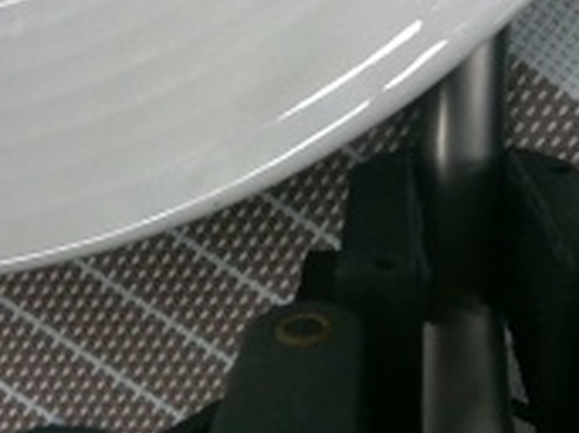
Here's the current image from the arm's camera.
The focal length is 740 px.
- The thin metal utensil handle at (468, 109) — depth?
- 8.6 cm
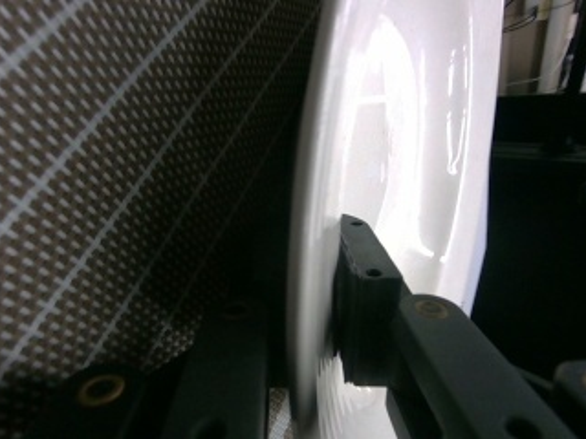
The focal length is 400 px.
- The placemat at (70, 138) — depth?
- 5.5 cm
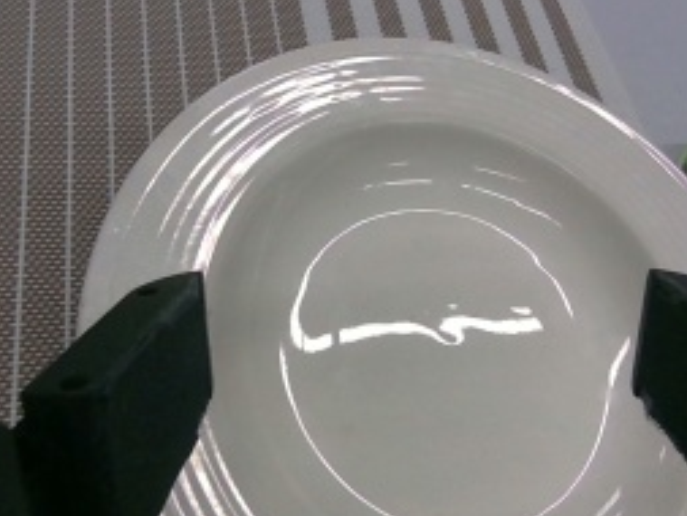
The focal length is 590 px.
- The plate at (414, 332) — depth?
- 19.3 cm
